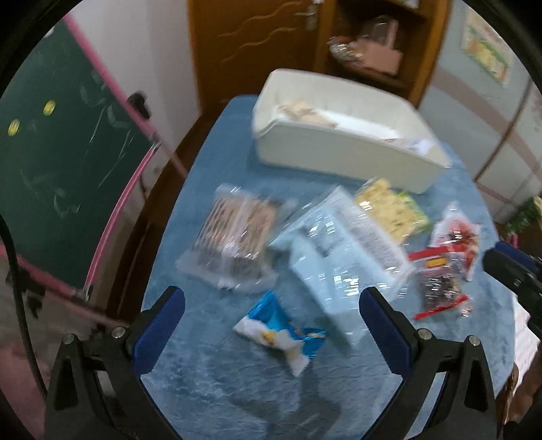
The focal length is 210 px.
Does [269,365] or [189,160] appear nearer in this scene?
[269,365]

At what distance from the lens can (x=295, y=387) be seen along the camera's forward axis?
15.7 cm

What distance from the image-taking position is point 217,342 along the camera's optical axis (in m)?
0.18

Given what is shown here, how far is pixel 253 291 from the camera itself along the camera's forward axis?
0.642 feet

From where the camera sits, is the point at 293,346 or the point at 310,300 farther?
the point at 310,300

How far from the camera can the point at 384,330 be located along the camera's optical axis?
0.08m

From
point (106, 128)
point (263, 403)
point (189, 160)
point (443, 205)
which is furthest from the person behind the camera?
point (189, 160)

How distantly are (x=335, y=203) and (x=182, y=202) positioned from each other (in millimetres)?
197

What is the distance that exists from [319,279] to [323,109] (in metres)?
0.40

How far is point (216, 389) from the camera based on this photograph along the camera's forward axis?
0.15 m

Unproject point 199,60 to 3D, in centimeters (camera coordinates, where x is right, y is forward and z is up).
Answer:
(-50.3, 105.9, 121.3)

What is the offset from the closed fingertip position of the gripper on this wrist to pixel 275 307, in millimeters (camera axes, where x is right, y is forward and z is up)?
(6, 60, -40)

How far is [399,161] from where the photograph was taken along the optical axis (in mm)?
243

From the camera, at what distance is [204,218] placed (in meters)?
0.25

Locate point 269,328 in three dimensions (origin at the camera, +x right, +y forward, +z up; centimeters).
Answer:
(0.0, 17.1, -8.8)

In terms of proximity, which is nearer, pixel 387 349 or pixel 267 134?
pixel 387 349

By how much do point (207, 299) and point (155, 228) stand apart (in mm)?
973

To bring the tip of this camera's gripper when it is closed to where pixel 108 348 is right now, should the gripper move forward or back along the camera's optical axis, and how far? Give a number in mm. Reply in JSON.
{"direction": "back", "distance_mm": 81}

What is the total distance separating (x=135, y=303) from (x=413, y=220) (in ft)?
3.49

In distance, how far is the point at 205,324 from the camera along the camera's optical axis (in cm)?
18.7

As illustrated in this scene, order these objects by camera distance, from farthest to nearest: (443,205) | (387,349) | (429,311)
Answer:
(443,205) → (429,311) → (387,349)

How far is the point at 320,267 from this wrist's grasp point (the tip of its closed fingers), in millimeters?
80

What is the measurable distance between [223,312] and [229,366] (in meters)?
0.06

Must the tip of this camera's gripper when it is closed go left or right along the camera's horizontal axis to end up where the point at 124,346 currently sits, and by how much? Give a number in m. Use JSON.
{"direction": "left", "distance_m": 0.054}

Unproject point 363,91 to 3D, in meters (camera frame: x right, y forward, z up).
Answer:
(0.208, 0.351, 0.305)

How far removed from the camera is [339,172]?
290 millimetres

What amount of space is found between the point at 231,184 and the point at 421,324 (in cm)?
31.4
